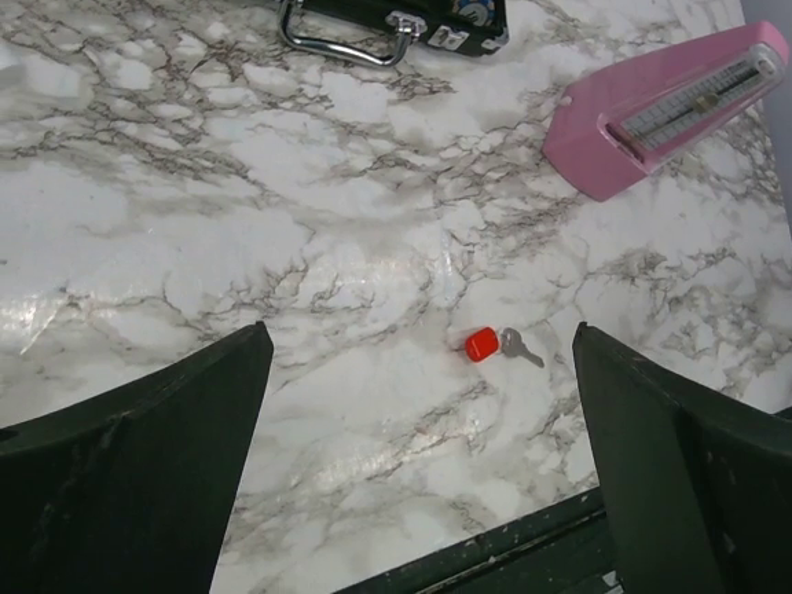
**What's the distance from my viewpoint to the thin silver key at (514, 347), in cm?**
47.5 centimeters.

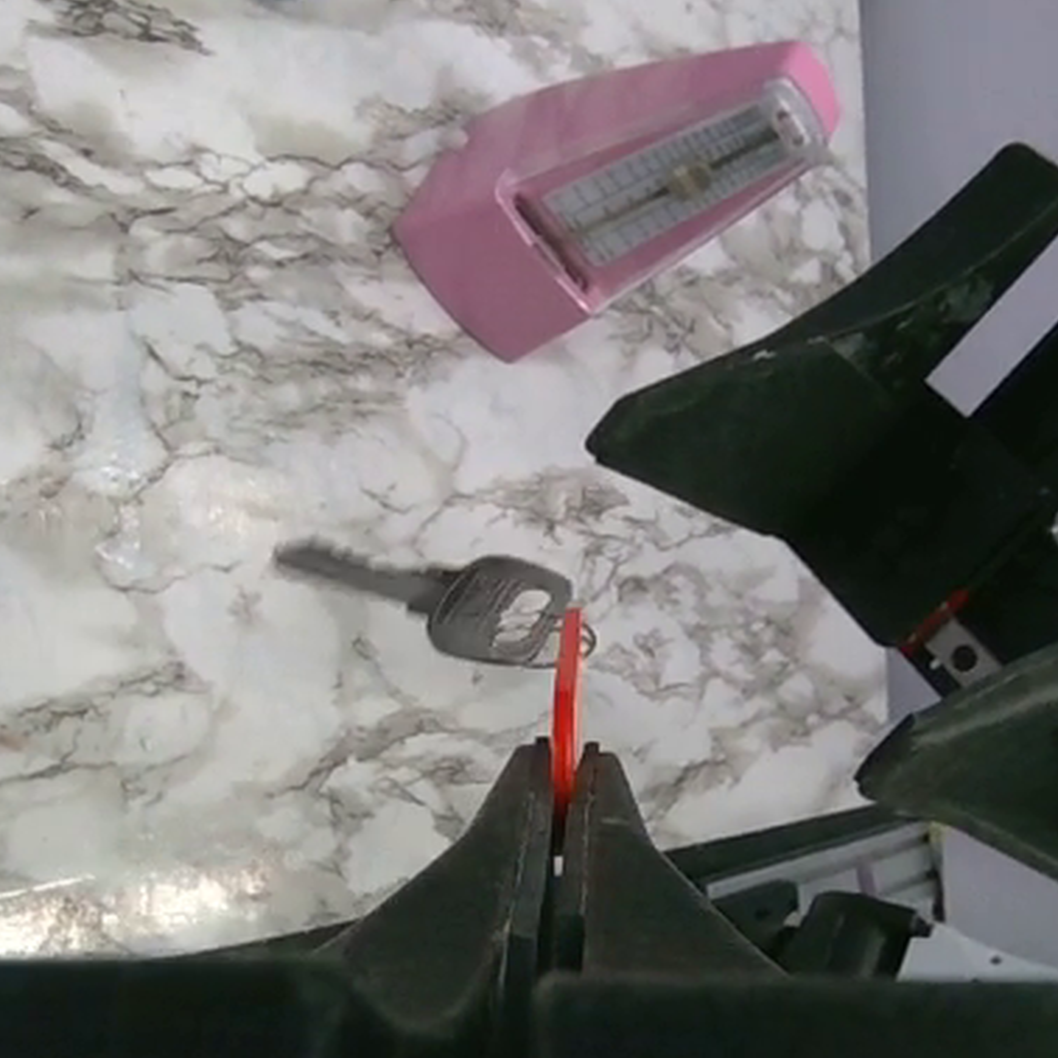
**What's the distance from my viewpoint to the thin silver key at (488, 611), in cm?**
54.8 centimeters.

